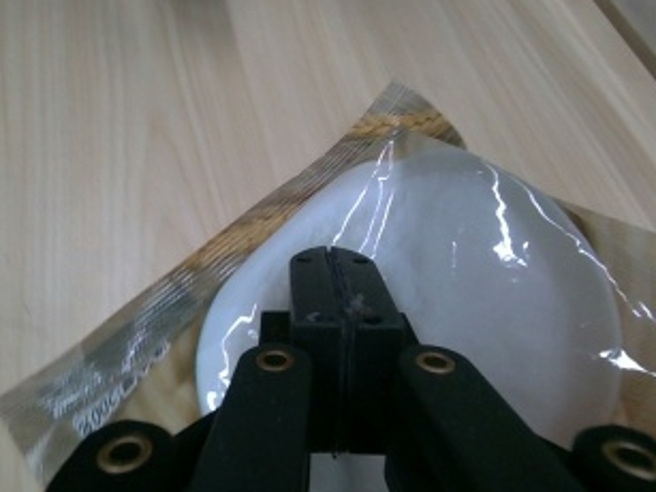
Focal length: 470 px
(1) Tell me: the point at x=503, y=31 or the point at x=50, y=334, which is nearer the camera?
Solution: point at x=50, y=334
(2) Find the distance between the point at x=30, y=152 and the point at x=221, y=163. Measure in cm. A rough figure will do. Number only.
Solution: 7
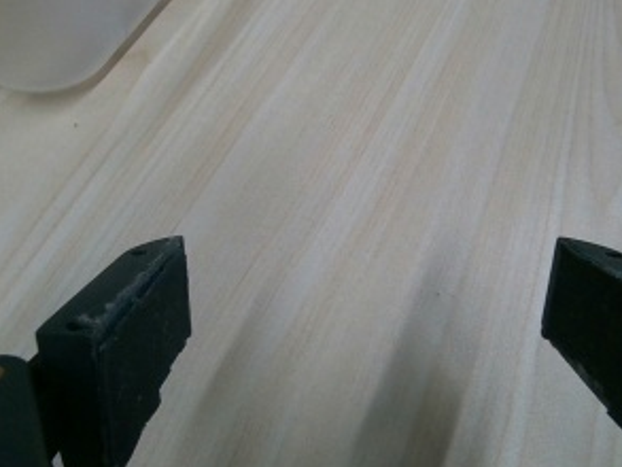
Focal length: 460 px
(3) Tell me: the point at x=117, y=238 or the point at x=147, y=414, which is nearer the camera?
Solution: point at x=147, y=414
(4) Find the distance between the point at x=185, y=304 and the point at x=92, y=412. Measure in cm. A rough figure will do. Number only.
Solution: 3
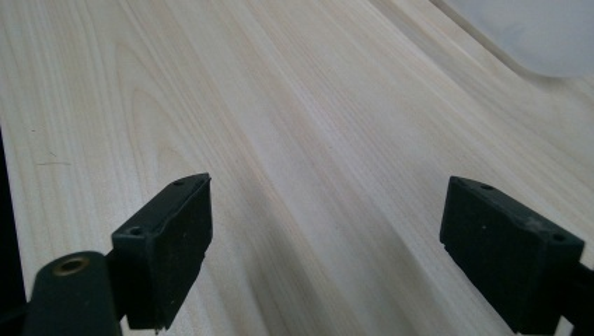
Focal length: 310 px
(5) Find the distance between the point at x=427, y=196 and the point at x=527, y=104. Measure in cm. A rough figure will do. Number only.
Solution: 7
